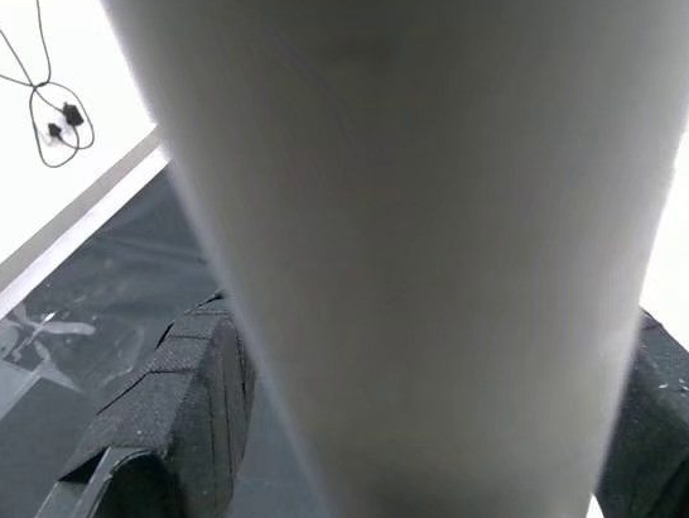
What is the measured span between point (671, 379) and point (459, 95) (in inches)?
1.96

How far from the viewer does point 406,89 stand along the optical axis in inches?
1.80

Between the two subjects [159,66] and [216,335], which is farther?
[216,335]

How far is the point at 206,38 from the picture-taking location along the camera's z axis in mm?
48

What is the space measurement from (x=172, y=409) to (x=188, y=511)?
13 mm

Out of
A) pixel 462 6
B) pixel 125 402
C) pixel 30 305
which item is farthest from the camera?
pixel 30 305

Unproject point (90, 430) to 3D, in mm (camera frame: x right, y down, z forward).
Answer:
(-31, 21, 65)

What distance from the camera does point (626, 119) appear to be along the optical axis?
0.074 metres

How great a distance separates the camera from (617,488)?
0.237ft

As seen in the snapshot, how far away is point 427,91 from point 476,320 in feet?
0.091

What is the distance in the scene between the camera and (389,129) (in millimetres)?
47

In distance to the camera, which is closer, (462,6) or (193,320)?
(462,6)

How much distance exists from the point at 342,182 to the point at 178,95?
0.019 metres

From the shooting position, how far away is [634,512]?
7.0 centimetres

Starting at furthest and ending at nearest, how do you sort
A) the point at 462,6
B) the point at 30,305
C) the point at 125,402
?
the point at 30,305
the point at 125,402
the point at 462,6

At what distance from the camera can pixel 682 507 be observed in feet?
0.203

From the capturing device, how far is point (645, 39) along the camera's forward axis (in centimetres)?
7.8

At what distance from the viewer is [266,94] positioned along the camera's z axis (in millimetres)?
49

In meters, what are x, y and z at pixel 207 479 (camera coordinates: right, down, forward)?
(-0.018, 0.029, 0.070)

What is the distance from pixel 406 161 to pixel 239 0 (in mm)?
21

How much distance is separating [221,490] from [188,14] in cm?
6.2

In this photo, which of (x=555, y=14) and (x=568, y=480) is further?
(x=568, y=480)

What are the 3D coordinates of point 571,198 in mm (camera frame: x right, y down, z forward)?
(25, -7, 57)
